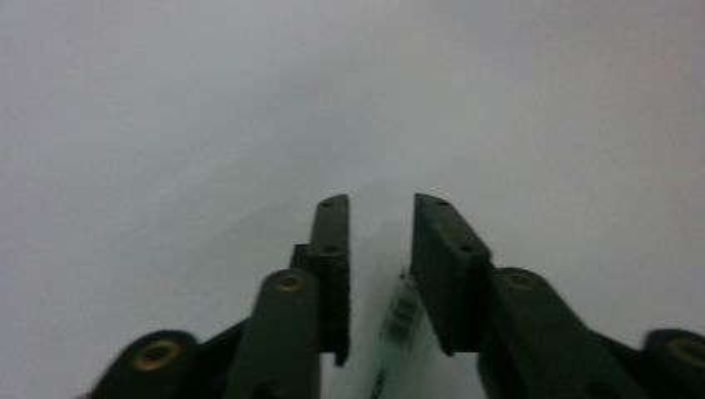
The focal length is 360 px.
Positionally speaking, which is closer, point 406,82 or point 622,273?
point 622,273

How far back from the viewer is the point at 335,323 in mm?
76

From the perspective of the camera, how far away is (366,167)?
14.8cm

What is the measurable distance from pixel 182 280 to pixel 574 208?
15.4 cm

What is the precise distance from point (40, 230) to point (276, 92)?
11.1 centimetres

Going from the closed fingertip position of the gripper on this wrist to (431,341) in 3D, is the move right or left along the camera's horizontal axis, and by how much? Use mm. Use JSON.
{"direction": "right", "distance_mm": 18}

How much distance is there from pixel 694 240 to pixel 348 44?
0.528 ft

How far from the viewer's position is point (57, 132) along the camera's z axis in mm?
157

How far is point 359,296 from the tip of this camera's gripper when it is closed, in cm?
3.5

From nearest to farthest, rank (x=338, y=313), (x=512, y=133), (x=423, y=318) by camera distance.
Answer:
1. (x=338, y=313)
2. (x=423, y=318)
3. (x=512, y=133)

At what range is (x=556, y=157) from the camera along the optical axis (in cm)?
14.7

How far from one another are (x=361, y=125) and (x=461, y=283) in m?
0.095

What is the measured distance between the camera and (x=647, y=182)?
14.3 cm

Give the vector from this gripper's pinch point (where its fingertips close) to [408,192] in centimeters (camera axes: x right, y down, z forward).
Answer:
(1.3, -1.1, 3.1)

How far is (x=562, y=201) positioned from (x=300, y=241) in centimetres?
10.4

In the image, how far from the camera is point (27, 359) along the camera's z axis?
12.8 cm

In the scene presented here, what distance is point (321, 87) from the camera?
161mm

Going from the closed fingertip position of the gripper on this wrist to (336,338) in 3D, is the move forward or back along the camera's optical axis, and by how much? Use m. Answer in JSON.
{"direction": "back", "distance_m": 0.037}

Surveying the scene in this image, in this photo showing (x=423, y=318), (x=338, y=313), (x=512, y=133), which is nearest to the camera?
(x=338, y=313)

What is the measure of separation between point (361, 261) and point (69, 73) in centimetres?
16.1

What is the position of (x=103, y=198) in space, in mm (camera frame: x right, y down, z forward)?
(-102, -1, 147)

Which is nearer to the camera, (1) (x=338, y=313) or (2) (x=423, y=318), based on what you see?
(1) (x=338, y=313)

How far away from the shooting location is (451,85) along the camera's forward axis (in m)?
0.159

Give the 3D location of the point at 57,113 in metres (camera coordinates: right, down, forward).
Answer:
(-0.132, -0.039, 0.160)

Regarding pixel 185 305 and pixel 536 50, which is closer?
pixel 185 305

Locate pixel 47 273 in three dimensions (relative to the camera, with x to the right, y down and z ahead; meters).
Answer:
(-0.118, 0.028, 0.138)

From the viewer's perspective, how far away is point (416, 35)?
0.168m
